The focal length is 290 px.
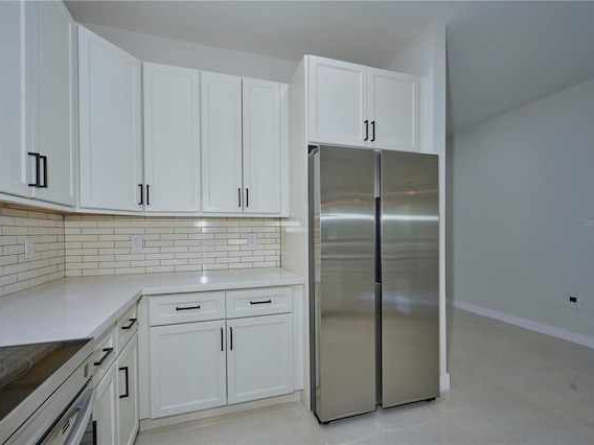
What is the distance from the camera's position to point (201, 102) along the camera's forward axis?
2.09 metres

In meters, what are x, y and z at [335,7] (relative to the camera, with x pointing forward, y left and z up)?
(2.00, -0.26, 1.50)

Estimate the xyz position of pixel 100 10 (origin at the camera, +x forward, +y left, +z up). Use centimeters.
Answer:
(196, 138, 149)

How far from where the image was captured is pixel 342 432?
1.76 m

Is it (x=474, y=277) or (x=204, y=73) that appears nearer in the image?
(x=204, y=73)

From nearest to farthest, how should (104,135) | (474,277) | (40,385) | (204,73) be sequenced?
(40,385), (104,135), (204,73), (474,277)

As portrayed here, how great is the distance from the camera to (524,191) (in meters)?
3.64

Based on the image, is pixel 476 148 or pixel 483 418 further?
pixel 476 148

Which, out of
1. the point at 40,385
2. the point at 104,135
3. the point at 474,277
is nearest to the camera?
the point at 40,385

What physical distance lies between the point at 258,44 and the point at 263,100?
0.56m

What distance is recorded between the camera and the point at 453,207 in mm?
4590

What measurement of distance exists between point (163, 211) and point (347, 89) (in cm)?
158

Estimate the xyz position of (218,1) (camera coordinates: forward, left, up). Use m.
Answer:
(1.90, 0.53, 1.49)

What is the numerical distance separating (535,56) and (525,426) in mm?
2973

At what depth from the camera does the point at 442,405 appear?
2.04 metres

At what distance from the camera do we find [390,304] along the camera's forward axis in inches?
76.3

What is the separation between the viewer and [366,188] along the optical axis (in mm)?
1879

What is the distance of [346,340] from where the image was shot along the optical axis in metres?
1.84

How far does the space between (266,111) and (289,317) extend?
1573 mm

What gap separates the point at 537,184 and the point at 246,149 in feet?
11.5

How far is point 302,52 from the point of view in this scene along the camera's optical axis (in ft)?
8.32

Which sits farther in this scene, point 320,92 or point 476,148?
point 476,148

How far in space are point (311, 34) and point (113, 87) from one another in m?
1.52
